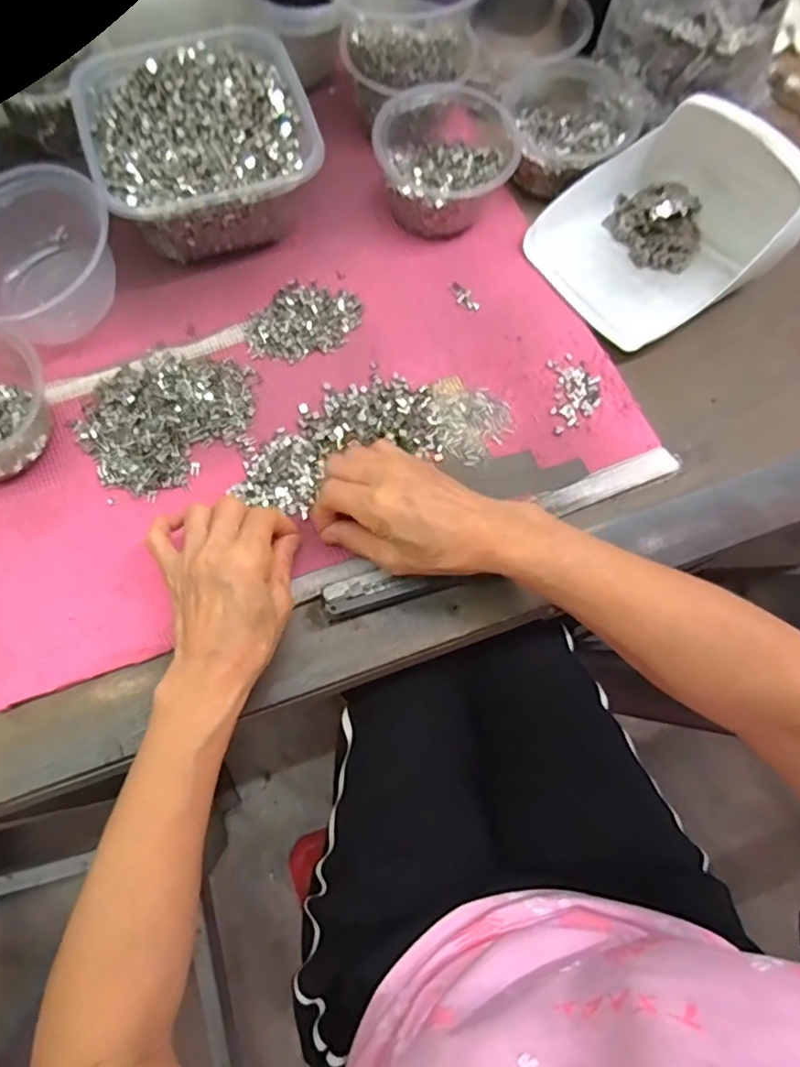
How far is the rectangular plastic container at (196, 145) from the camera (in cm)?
48.1
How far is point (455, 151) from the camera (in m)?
0.461
